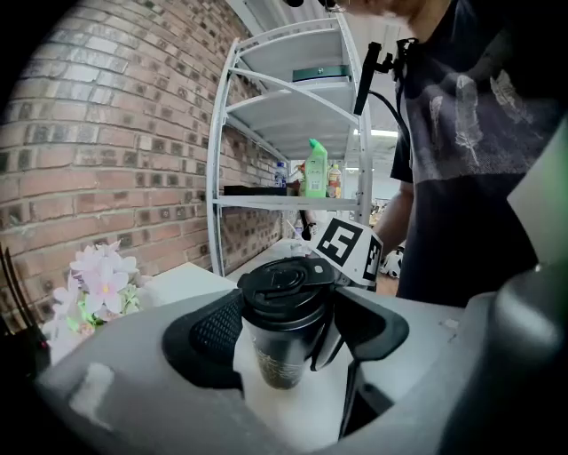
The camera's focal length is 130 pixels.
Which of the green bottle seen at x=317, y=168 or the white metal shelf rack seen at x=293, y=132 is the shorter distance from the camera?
green bottle
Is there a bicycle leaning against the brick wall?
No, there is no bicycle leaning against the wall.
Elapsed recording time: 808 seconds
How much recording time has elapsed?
808 seconds
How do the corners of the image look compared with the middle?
Dark and vignetted
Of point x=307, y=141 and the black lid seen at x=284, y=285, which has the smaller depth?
black lid seen at x=284, y=285
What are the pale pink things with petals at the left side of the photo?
They are flowers.
